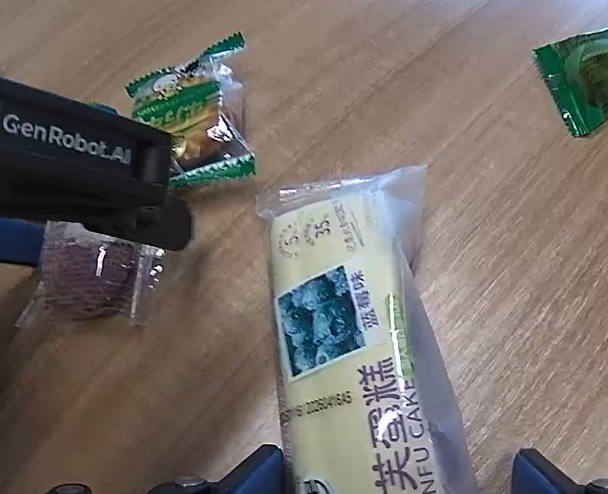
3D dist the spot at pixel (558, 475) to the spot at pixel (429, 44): 8.2 in
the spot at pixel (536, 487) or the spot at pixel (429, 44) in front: the spot at pixel (536, 487)
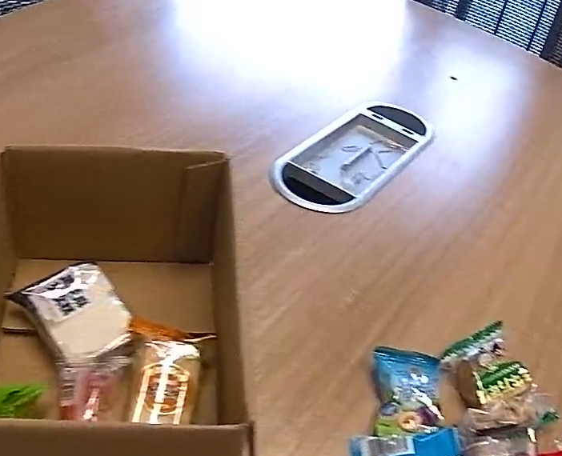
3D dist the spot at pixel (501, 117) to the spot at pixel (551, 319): 14.2 in
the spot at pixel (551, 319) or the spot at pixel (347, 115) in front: the spot at pixel (551, 319)
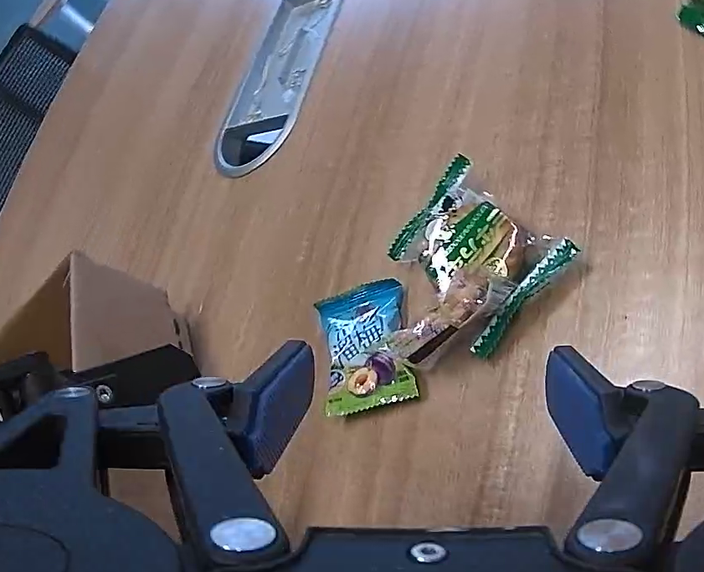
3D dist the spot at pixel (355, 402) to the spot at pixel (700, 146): 7.9 in
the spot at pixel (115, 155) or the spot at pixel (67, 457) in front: the spot at pixel (67, 457)
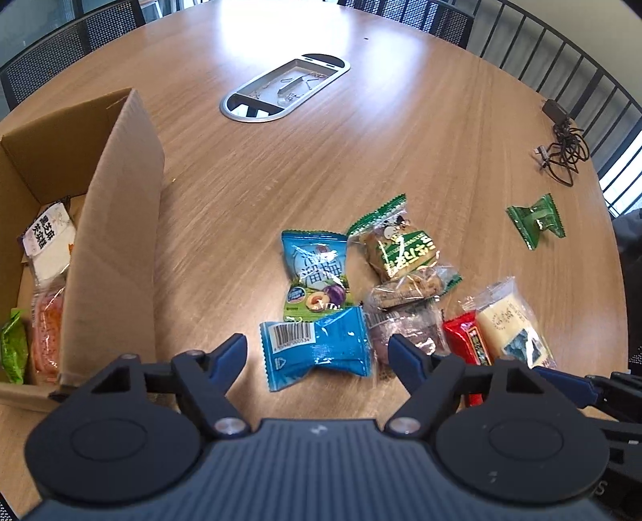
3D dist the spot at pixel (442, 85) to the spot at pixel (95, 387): 22.4 in
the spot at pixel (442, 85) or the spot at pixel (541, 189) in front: the spot at pixel (541, 189)
